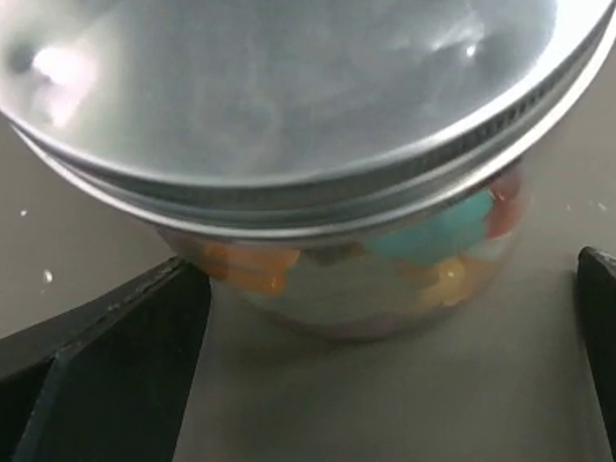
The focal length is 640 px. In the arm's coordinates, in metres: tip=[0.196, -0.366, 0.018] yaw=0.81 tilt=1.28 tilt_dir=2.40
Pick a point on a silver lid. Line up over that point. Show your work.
Silver lid: at (265, 15)
Going straight down, the gripper lands at: (390, 267)
Gap right in the image ≈ -0.005 m
Gap up in the image ≈ 0.002 m
Image right, in the arm's axes = (cos(yaw), sin(yaw)) = (cos(0.81), sin(0.81)) = (0.689, 0.724)
Image up, in the arm's axes = (-sin(yaw), cos(yaw)) = (-0.724, 0.689)
Move = gap right × image right + gap up × image up = -0.005 × (0.689, 0.724) + 0.002 × (-0.724, 0.689) = (-0.005, -0.002) m
Target = tip + move = (0.196, -0.366) + (-0.005, -0.002) = (0.191, -0.368) m
Length of the move = √((-0.005)² + (-0.002)²) = 0.005 m
Lined up to begin with (within 0.02 m)? 0.005 < 0.02, so yes
